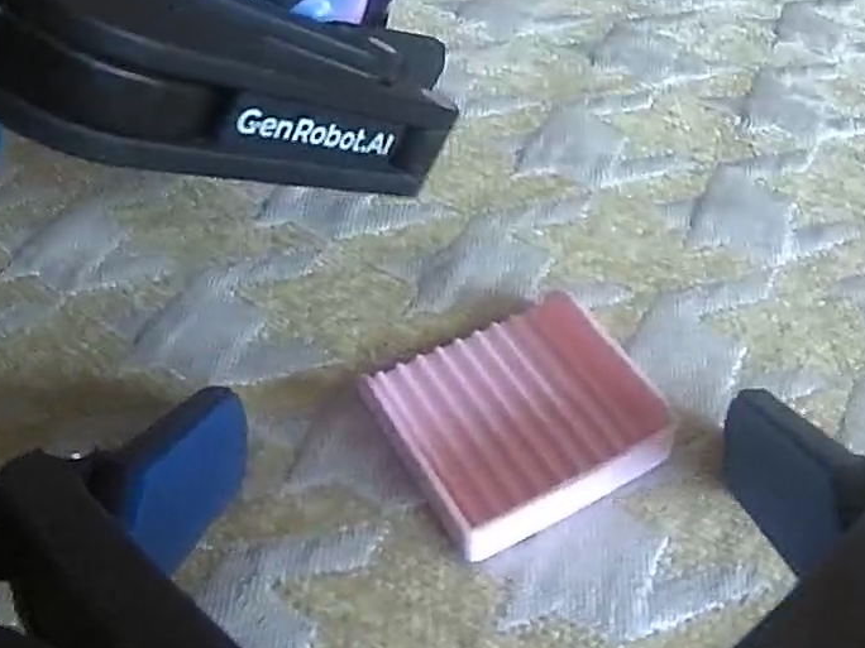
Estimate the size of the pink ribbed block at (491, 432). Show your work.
True size ≈ 4.3 cm
Endpoints: (411, 477), (629, 356)
Size in pixels = √((629 − 411)² + (477 − 356)²) = 249 px
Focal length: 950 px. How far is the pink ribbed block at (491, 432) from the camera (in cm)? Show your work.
Distance = focal length × true size ÷ size in pixels = 950 × 4.3 ÷ 249 = 16.4 cm
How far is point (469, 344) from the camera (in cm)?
17.2
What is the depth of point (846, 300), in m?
0.18
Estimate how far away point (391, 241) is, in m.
0.20
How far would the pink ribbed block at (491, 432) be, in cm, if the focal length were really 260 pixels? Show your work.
Distance = focal length × true size ÷ size in pixels = 260 × 4.3 ÷ 249 = 4.5 cm
